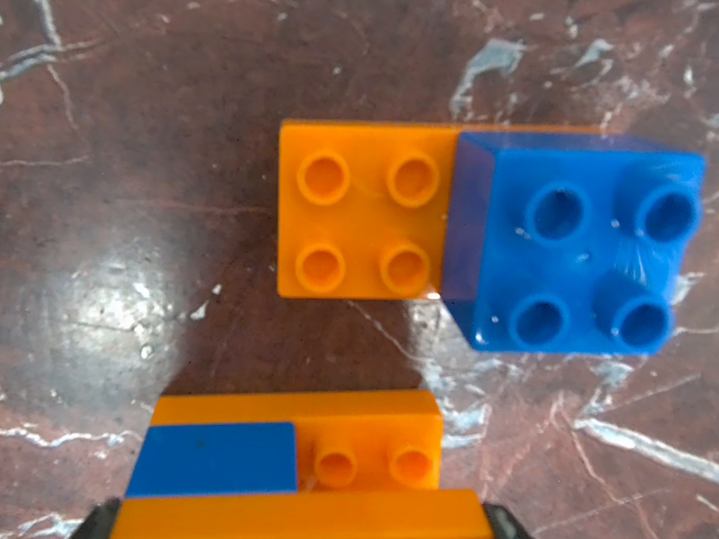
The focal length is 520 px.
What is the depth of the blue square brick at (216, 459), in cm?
10.3
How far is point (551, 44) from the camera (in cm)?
10.0
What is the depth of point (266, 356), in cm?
11.9
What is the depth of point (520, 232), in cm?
8.0
